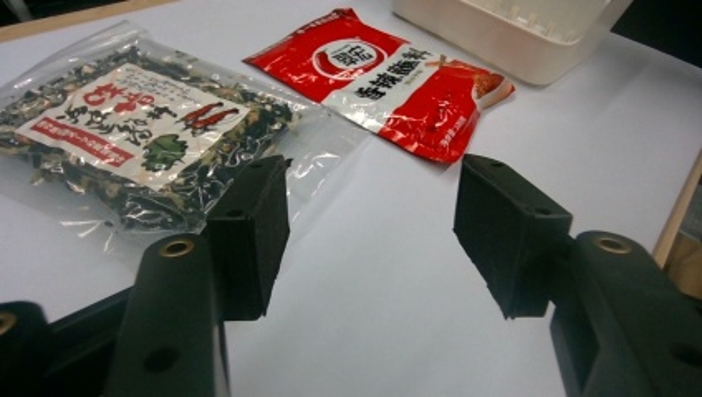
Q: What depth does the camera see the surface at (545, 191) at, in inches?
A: 10.6 in
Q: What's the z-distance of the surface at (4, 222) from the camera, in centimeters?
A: 20.4 cm
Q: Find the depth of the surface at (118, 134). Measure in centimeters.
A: 23.7 cm
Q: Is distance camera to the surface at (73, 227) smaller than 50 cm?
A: Yes
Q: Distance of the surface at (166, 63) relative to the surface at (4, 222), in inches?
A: 6.6 in
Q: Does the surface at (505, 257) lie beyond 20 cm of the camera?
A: No
